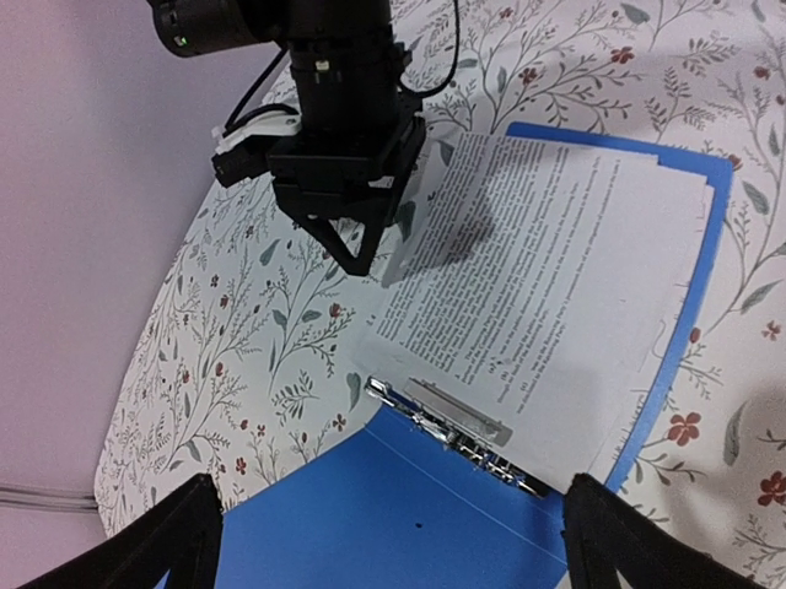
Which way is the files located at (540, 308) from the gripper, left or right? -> Right
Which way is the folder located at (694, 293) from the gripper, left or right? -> Right
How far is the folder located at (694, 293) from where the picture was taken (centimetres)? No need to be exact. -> 18 cm
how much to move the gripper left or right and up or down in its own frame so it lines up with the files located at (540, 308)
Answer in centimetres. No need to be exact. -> Right: 9 cm, then down: 2 cm
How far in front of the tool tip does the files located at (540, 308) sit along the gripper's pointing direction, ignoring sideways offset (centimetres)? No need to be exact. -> 14 cm
